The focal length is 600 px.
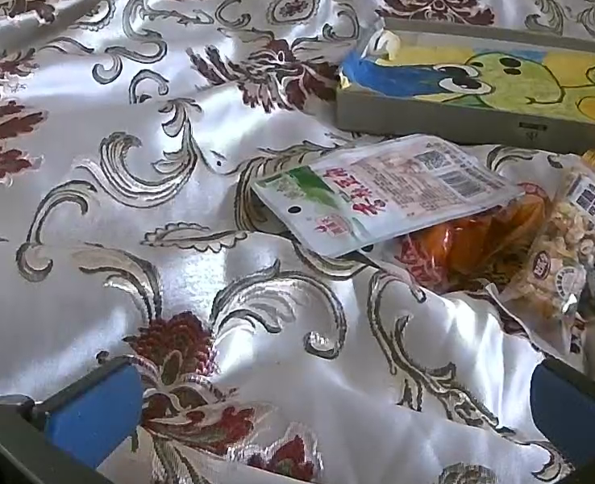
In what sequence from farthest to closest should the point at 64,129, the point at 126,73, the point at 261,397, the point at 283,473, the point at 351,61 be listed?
the point at 351,61 → the point at 126,73 → the point at 64,129 → the point at 261,397 → the point at 283,473

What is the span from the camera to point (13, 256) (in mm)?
253

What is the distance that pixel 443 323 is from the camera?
0.941 ft

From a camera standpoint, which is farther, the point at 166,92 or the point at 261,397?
the point at 166,92

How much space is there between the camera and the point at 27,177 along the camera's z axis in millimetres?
330

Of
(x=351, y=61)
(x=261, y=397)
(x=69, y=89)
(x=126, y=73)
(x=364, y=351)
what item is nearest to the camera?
(x=261, y=397)

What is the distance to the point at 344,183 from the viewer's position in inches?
14.68

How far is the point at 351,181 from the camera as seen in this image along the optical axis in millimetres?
375

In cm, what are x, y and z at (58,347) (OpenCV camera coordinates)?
(-10.5, 4.6, 24.7)

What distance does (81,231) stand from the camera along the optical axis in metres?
0.327

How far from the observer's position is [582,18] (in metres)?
0.739

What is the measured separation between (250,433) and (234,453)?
0.035 feet

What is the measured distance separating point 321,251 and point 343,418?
0.117 meters

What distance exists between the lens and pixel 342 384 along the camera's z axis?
0.883ft

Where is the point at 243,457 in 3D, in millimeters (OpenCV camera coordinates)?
(-21, 79, 212)

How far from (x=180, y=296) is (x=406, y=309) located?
0.357 ft

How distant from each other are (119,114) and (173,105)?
4.3 centimetres

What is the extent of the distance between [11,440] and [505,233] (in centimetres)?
33.7

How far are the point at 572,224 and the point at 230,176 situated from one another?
0.722ft

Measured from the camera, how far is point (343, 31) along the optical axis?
2.276 feet

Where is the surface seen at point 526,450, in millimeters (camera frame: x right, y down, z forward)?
(87, 81, 212)

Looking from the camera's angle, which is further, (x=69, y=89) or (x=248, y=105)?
(x=248, y=105)

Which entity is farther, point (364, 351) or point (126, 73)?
point (126, 73)
